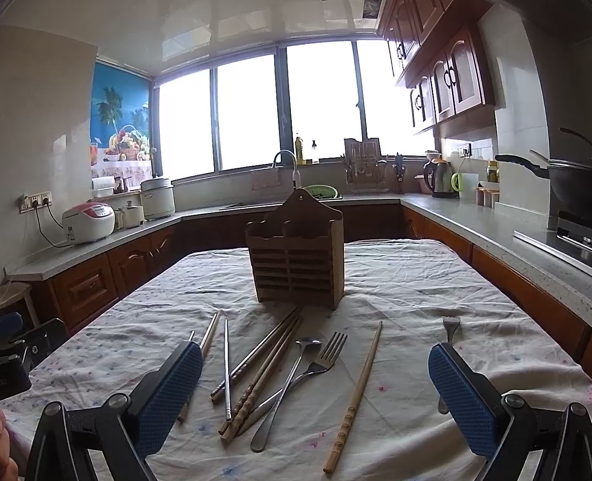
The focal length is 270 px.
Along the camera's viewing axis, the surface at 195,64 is 85 inches out.
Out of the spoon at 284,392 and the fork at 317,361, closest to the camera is the spoon.
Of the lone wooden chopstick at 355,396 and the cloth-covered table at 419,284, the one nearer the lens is the lone wooden chopstick.
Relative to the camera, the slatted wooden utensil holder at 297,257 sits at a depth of 16 inches.
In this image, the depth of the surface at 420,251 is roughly 25 inches.
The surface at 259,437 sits 7 inches from the camera.
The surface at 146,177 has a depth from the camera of 91 inches.
